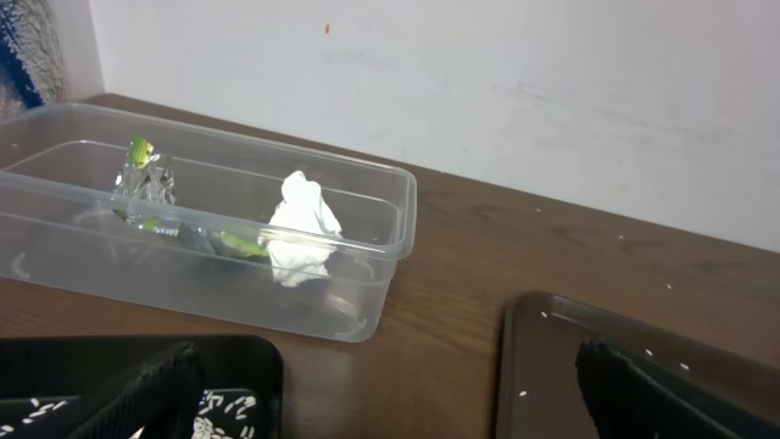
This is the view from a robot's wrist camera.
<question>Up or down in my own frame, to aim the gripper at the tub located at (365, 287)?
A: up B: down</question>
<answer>B</answer>
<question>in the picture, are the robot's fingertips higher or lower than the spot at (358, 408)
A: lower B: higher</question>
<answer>B</answer>
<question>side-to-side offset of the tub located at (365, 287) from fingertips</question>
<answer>1.9 centimetres left.</answer>
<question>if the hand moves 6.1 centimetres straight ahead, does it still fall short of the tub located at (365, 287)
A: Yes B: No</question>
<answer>A</answer>
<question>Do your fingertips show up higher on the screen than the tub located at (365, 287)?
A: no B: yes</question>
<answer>A</answer>
